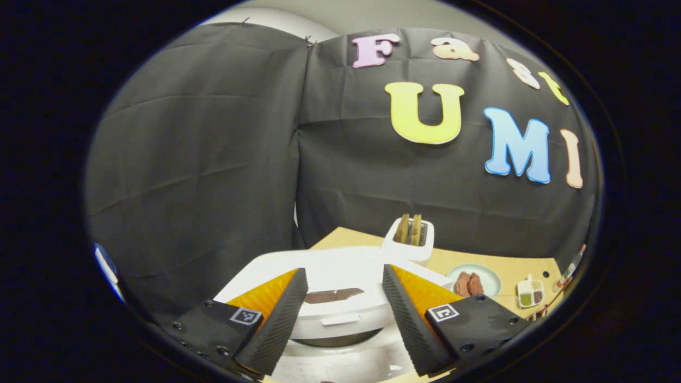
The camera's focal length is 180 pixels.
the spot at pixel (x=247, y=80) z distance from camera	62.5 cm
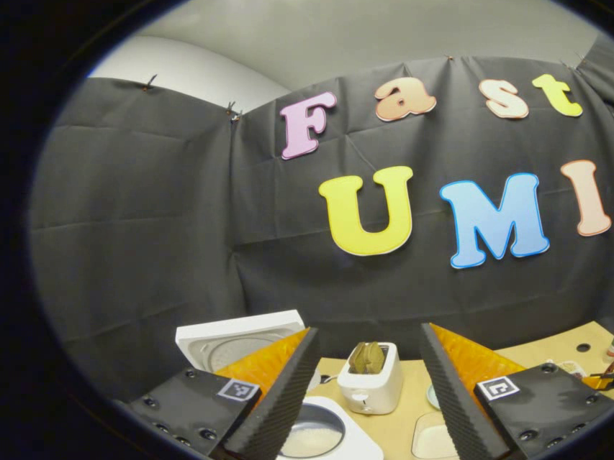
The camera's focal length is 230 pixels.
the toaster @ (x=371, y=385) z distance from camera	42.1 cm
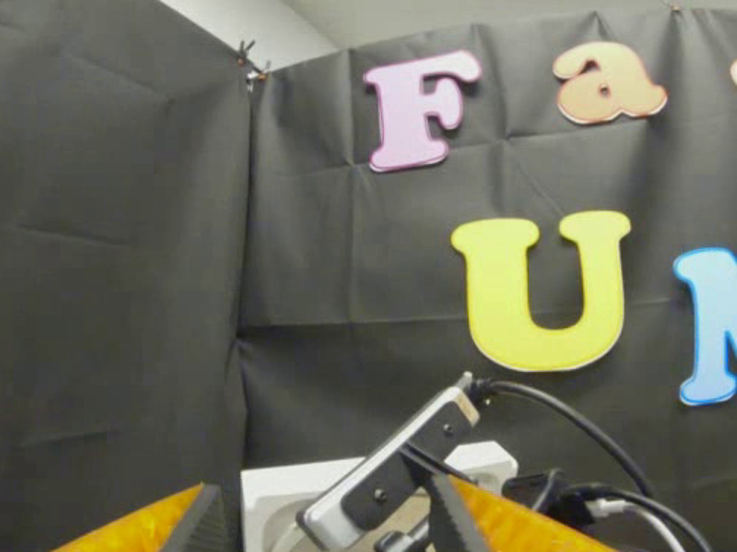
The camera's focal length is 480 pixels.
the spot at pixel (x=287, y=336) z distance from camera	105.5 cm
